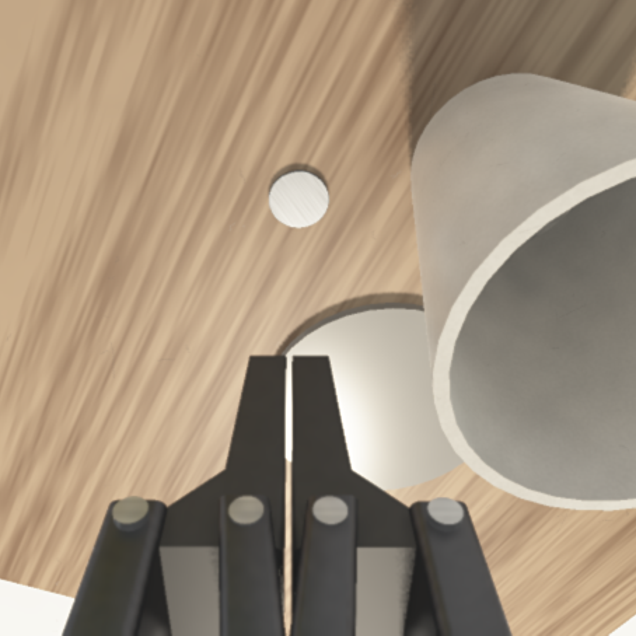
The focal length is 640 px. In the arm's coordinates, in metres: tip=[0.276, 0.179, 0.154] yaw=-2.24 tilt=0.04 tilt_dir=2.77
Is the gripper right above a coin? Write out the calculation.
Coin: pixel (299, 198)
Going straight down, the gripper lands at: (286, 205)
Error right in the image: about 0.003 m
Error up in the image: about 0.002 m
Image right, in the arm's axes = (cos(yaw), sin(yaw)) = (cos(-2.24), sin(-2.24)) = (-0.620, -0.784)
Image up, in the arm's axes = (-sin(yaw), cos(yaw)) = (0.784, -0.620)
Move = error right * image right + error up * image up = 0.003 * (-0.620, -0.784) + 0.002 * (0.784, -0.620) = (0.000, -0.004) m
Target = tip + move = (0.276, 0.179) + (0.000, -0.004) = (0.276, 0.175) m
Length of the move = sqrt(0.000^2 + (-0.004)^2) = 0.004 m
Lined up (within 0.02 m)? 0.004 < 0.02, so yes
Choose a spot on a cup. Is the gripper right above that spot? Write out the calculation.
Cup: pixel (589, 299)
Going straight down, the gripper lands at: (286, 205)
Error right in the image: about 0.086 m
Error up in the image: about -0.014 m
Image right, in the arm's axes = (cos(yaw), sin(yaw)) = (cos(-2.24), sin(-2.24)) = (-0.620, -0.784)
Image up, in the arm's axes = (-sin(yaw), cos(yaw)) = (0.784, -0.620)
Move = error right * image right + error up * image up = 0.086 * (-0.620, -0.784) + (-0.014) * (0.784, -0.620) = (-0.064, -0.059) m
Target = tip + move = (0.276, 0.179) + (-0.064, -0.059) = (0.212, 0.120) m
Length of the move = sqrt((-0.064)^2 + (-0.059)^2) = 0.087 m
Lined up (within 0.02 m)? 0.087 >= 0.02, so no
